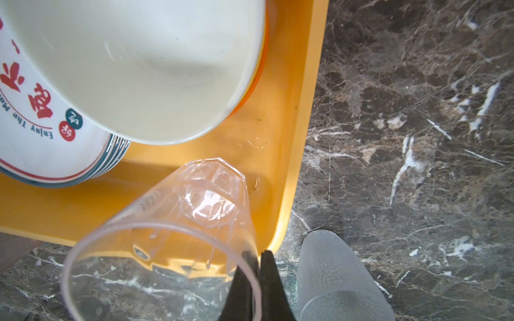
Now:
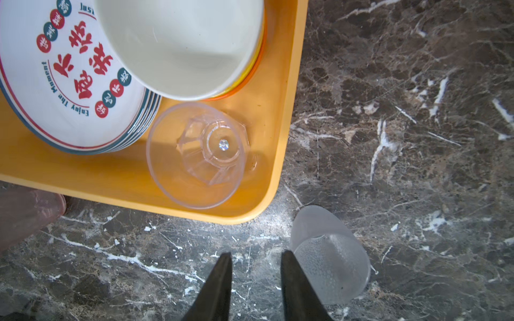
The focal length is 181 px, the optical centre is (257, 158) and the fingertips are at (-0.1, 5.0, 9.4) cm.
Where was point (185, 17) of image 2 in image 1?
[155, 15]
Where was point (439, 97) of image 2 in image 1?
[484, 108]
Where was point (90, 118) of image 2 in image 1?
[55, 141]
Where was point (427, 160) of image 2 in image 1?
[460, 182]
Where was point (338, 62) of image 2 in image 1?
[359, 65]
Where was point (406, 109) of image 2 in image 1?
[440, 122]
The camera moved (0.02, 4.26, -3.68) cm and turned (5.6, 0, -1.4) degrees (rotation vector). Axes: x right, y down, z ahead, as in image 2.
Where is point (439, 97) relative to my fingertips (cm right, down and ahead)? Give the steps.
In image 1: (484, 108)
Lens distortion: small
Without the rotation = (484, 108) rotated by (-5.6, 0, 1.4) degrees = (480, 132)
Parallax in x = 480 - 439 = 41 px
Pixels from centre = 480 - 257 = 223 px
Depth = (focal length * move right - pixels from centre * move ahead) / parallax = (181 * 0.02 - 223 * (-3.68)) / 41 = (3.62 - (-820.64)) / 41 = 824.26 / 41 = 20.1 cm
Right of the camera ≈ 20.4 cm
Down from the camera ≈ -6.5 cm
From the fingertips = (right, down, depth) - fingertips = (20.4, -6.5, 20.1) - (-0.1, 5.0, 9.4) = (20.5, -11.5, 10.7) cm
Would the fingertips close on that exact spot? no
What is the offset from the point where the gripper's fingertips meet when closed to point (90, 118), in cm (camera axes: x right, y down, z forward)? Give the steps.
In image 1: (55, 141)
Lens distortion: small
Without the rotation = (55, 141) rotated by (-5.6, 0, 1.4) degrees = (56, 154)
Parallax in y = 154 - 118 = 36 px
Pixels from centre = 154 - 158 = -4 px
Depth = (focal length * move down - pixels from centre * move ahead) / parallax = (181 * 4.26 - (-4) * (-3.68)) / 36 = (771.06 - 14.72) / 36 = 756.34 / 36 = 21.0 cm
Right of the camera ≈ -19.5 cm
Down from the camera ≈ -4.5 cm
From the fingertips = (right, down, depth) - fingertips = (-19.5, -4.5, 21.0) - (-0.1, 5.0, 9.4) = (-19.4, -9.5, 11.6) cm
Would the fingertips close on that exact spot? no
